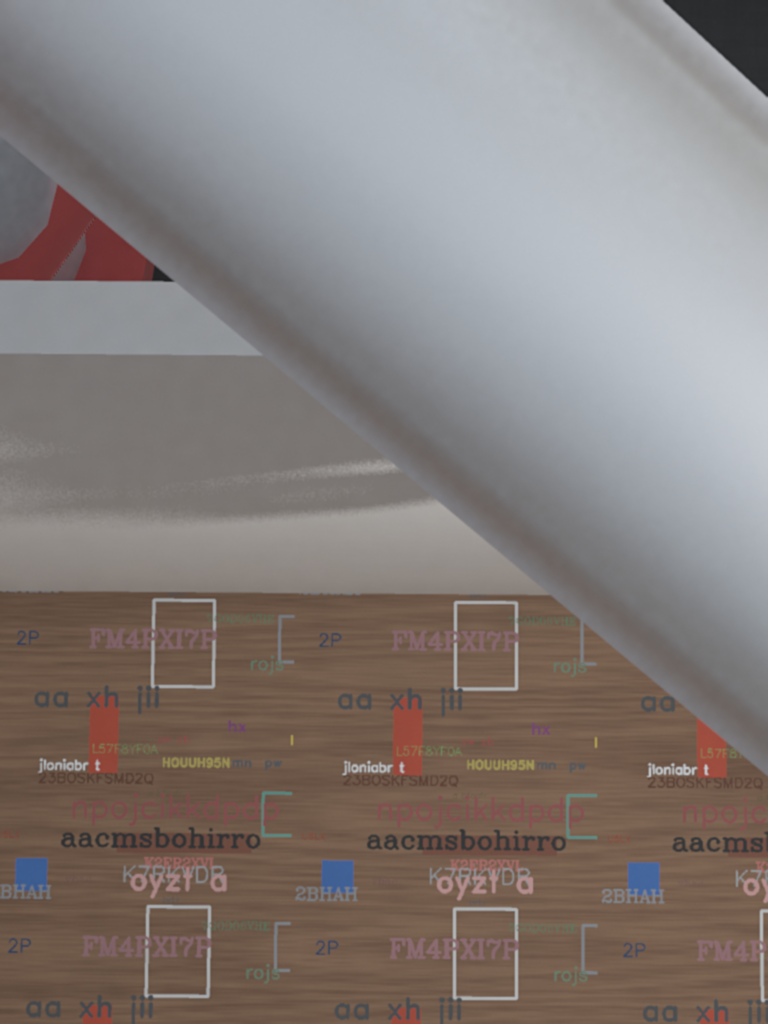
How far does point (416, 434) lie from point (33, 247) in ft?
1.74

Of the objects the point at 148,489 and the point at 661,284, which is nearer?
the point at 661,284

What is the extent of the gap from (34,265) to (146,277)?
117mm

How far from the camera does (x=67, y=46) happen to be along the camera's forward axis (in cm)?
25.3

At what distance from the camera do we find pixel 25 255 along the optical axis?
0.78 metres

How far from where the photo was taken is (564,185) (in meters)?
0.26

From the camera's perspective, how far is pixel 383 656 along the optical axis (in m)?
1.51

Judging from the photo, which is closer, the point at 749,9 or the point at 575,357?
the point at 575,357

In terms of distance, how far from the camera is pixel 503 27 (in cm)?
25.3

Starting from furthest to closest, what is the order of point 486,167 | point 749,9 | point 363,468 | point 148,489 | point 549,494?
point 749,9, point 148,489, point 363,468, point 549,494, point 486,167

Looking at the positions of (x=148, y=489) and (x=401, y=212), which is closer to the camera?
(x=401, y=212)

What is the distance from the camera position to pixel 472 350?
0.26 m

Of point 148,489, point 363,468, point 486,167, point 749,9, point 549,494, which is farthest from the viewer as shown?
point 749,9

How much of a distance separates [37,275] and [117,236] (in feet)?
0.33

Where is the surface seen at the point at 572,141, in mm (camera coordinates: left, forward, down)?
(-25, 255, -49)

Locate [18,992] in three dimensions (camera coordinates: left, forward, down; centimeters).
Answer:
(28.3, 148.6, 37.2)

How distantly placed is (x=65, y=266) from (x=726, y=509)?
62.9cm

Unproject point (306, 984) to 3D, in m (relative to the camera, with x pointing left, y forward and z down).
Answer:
(0.060, 1.487, 0.366)

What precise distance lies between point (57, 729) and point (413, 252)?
4.245 ft

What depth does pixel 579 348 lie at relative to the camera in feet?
0.85

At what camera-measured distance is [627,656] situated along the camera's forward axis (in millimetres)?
299

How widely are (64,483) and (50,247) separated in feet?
0.32

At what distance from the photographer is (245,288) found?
270 mm
